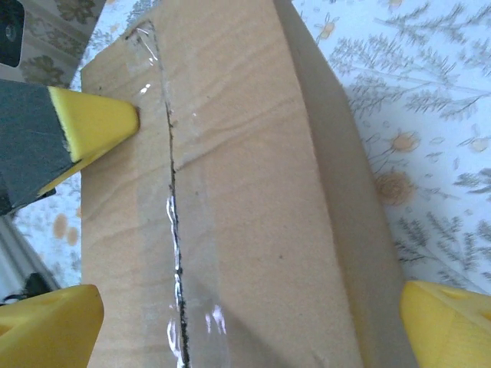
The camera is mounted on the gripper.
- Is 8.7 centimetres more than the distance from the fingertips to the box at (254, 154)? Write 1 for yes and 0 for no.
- 1
